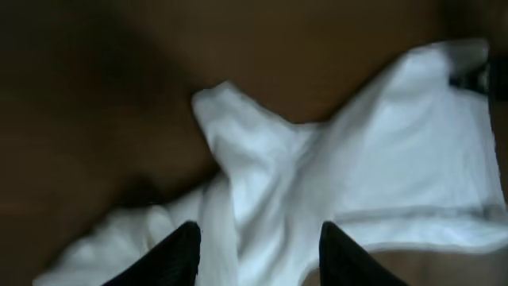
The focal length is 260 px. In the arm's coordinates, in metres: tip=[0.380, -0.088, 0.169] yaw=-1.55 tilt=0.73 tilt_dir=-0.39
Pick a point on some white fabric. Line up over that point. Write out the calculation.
White fabric: at (386, 171)
Where the gripper would land: (196, 210)
Error right in the picture ≈ 0.254 m
Error up in the picture ≈ 0.050 m
Picture right, in the arm's axes = (cos(yaw), sin(yaw)) = (cos(-1.55), sin(-1.55)) = (0.021, -1.000)
Picture up, in the arm's axes = (-sin(yaw), cos(yaw)) = (1.000, 0.021)
Move = error right × picture right + error up × picture up = 0.254 × (0.021, -1.000) + 0.050 × (1.000, 0.021) = (0.055, -0.253) m
Target = tip + move = (0.380, -0.088) + (0.055, -0.253) = (0.435, -0.341) m
Distance to move = √(0.055² + (-0.253)²) = 0.259 m
Lined up before the move (within 0.02 m)? 0.259 ≥ 0.02, so no
